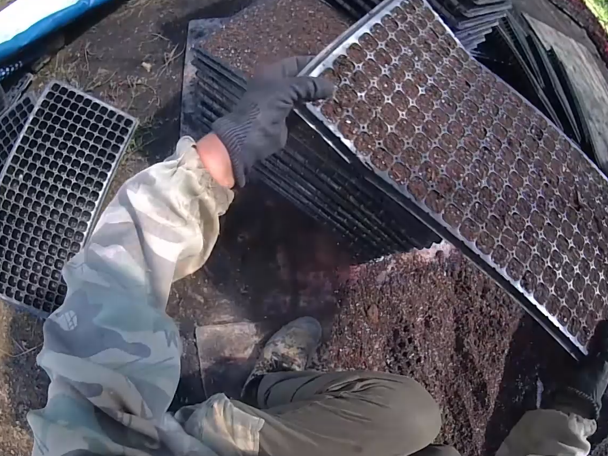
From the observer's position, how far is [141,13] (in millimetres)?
892

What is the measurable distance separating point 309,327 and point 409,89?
1.647 feet

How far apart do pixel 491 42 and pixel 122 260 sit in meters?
1.280

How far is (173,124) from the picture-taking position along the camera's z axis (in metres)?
0.804

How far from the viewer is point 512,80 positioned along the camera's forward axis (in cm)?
87.3

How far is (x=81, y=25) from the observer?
778 millimetres

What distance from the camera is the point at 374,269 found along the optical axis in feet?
2.564

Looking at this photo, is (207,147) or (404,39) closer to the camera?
(207,147)

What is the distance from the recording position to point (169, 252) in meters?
0.249

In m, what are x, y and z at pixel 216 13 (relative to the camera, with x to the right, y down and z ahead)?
(-0.294, -0.739, 0.928)

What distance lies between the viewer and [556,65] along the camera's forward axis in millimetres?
1119

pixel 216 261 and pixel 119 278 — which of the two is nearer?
pixel 119 278

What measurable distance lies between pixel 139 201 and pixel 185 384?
55.1 cm

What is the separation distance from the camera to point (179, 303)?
26.96 inches

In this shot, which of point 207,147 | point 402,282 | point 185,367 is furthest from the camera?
point 402,282

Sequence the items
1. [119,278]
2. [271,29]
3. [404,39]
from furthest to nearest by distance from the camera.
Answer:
[271,29]
[404,39]
[119,278]

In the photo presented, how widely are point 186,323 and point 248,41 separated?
0.588 m

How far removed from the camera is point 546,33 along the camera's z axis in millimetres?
1479

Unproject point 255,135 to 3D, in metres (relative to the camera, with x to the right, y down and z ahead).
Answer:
(-0.046, -0.090, 0.309)

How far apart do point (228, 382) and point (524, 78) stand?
1.224m

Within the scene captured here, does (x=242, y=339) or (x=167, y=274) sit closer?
(x=167, y=274)

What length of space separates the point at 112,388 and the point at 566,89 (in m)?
1.794

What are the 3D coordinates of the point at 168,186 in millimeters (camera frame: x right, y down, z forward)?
(-110, -35, 252)
